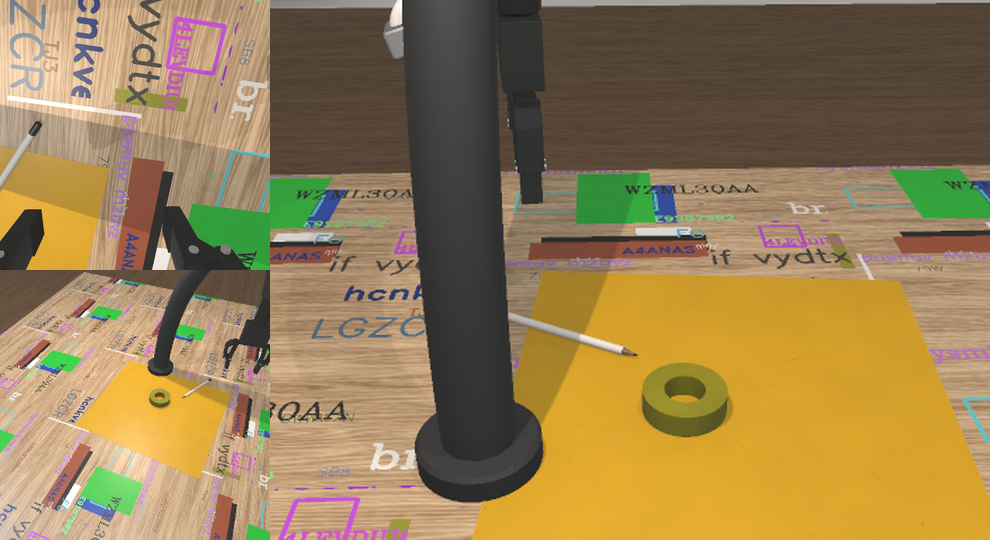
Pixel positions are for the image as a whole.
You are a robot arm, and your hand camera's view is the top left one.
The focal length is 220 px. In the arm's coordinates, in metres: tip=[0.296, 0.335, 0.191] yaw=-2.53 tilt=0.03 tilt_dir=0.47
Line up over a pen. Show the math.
Pen: pixel (8, 170)
Going straight down, the gripper lands at: (111, 161)
Gap right in the picture ≈ -0.105 m
Gap up in the picture ≈ -0.006 m
Picture right, in the arm's axes = (cos(yaw), sin(yaw)) = (cos(-2.53), sin(-2.53)) = (-0.819, -0.574)
Picture up, in the arm's axes = (-sin(yaw), cos(yaw)) = (0.574, -0.819)
Move = gap right × picture right + gap up × picture up = -0.105 × (-0.819, -0.574) + (-0.006) × (0.574, -0.819) = (0.083, 0.065) m
Target = tip + move = (0.296, 0.335) + (0.083, 0.065) = (0.379, 0.400) m
Length of the move = √(0.083² + 0.065²) = 0.105 m
Already lined up (within 0.02 m)? 0.105 ≥ 0.02, so no
